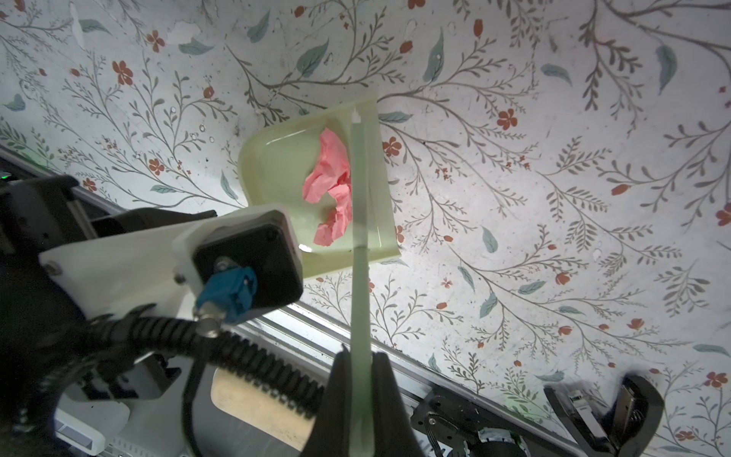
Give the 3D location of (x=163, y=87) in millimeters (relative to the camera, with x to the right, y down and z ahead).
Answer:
(-178, -112, 227)

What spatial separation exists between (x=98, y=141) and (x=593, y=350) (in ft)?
1.737

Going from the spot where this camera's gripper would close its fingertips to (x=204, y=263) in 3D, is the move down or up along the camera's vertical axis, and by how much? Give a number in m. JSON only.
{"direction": "up", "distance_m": 0.036}

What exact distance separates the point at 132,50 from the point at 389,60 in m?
0.221

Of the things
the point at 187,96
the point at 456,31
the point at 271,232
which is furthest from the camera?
the point at 187,96

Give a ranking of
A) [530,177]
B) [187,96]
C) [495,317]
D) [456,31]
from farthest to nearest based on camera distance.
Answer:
[495,317] → [187,96] → [530,177] → [456,31]

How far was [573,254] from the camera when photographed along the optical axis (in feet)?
0.725

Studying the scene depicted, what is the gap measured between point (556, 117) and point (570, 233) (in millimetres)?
91

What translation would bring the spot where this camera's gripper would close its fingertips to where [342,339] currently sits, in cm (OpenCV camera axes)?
(-2.4, 7.8, 20.6)

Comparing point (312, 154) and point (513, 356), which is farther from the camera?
point (513, 356)

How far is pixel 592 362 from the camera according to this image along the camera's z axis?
10.06 inches

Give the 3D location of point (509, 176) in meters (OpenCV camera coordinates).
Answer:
(0.119, -0.035, 0.207)

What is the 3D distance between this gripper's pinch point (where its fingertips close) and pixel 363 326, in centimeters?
1.4

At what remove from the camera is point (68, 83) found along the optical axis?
0.240 meters

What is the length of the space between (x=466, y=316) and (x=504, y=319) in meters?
0.036

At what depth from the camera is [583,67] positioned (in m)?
0.175

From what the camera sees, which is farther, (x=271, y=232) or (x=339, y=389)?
(x=271, y=232)

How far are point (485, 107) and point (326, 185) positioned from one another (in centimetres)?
13.5

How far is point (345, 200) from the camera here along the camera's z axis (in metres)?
0.211

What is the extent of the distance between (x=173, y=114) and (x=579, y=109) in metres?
0.334

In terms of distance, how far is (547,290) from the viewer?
23.6cm

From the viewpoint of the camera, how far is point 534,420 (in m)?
0.296

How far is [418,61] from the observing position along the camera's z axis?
0.189m

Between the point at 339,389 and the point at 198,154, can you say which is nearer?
the point at 339,389

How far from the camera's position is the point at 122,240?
0.386 feet

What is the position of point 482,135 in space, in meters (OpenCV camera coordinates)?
(0.093, -0.064, 0.200)

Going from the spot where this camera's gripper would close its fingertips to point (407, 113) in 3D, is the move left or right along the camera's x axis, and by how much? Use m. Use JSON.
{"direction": "right", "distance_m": 0.036}
